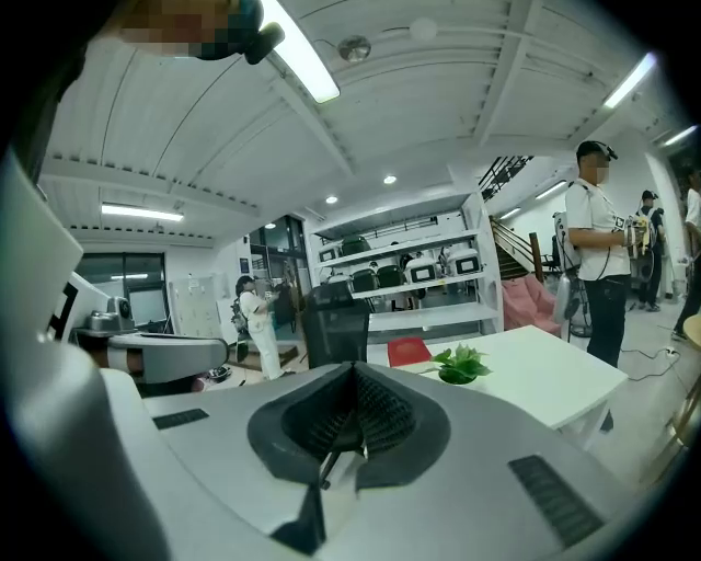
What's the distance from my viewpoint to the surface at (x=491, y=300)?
5.4 feet
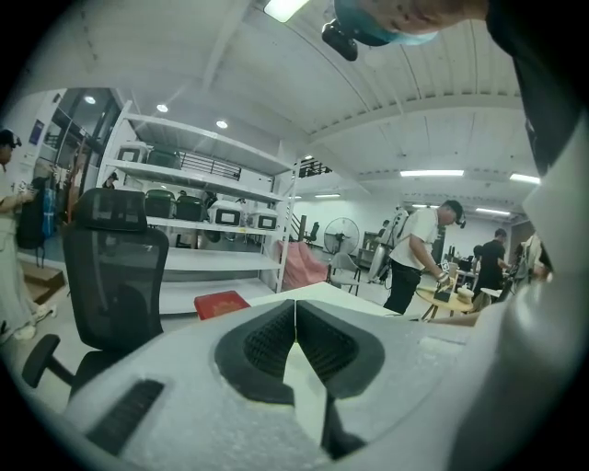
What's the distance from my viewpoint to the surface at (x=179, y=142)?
3.5 feet
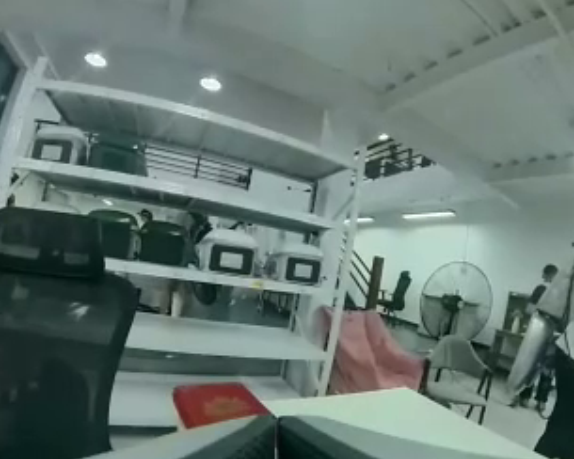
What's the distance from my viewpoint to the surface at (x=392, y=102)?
8.7 feet
